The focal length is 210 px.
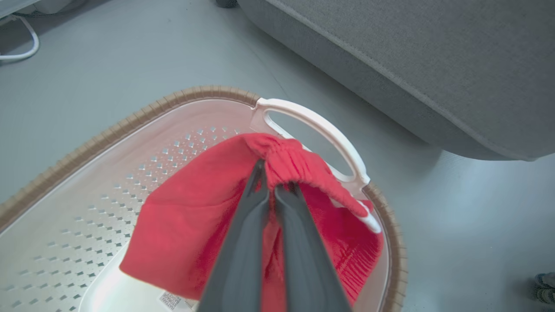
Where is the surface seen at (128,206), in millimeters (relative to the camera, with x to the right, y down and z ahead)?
(-154, 59, 214)

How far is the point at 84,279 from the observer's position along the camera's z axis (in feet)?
0.674

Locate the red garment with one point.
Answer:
(186, 225)

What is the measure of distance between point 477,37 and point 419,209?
25.2cm

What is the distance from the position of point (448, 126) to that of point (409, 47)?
0.390ft

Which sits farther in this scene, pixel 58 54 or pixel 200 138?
pixel 58 54

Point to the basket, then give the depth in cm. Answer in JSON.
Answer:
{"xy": [130, 126], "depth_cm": 16.5}

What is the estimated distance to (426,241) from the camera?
315mm

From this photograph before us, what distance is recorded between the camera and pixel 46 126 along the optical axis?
0.308 metres

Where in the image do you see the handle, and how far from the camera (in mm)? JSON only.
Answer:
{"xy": [314, 124], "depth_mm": 164}

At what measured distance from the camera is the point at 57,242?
6.46 inches

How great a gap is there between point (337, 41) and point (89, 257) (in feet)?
1.272

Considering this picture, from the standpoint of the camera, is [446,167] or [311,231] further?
[446,167]

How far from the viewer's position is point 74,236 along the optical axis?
0.177 meters

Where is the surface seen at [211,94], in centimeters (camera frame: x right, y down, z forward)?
(-5.9, -4.9, 18.8)

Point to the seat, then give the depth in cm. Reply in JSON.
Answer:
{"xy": [433, 65], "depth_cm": 23.5}

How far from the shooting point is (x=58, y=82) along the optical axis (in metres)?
0.342

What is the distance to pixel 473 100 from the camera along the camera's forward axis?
0.231m

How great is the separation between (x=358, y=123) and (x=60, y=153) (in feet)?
1.582

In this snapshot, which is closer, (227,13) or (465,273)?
(465,273)

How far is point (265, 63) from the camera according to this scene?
1.403 feet
